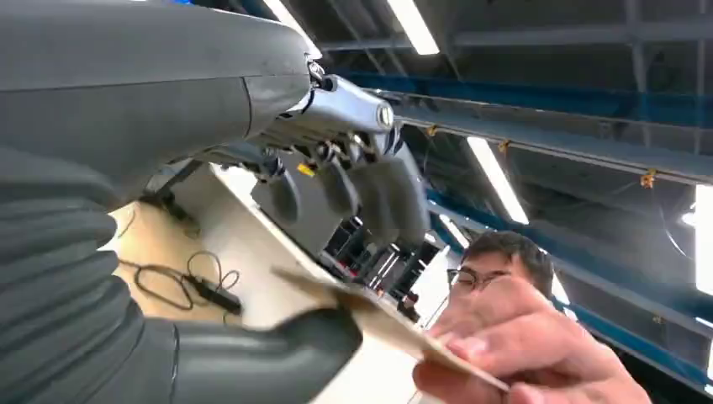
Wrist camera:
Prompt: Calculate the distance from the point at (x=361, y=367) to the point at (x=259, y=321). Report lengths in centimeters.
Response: 51.5 cm

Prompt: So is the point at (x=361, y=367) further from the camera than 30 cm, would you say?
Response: yes

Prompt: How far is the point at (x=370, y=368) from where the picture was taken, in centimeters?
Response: 47.2 cm

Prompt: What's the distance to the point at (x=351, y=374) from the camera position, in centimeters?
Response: 46.2 cm

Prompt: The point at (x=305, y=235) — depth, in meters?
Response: 0.598 m

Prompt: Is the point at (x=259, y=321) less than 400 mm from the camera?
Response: no

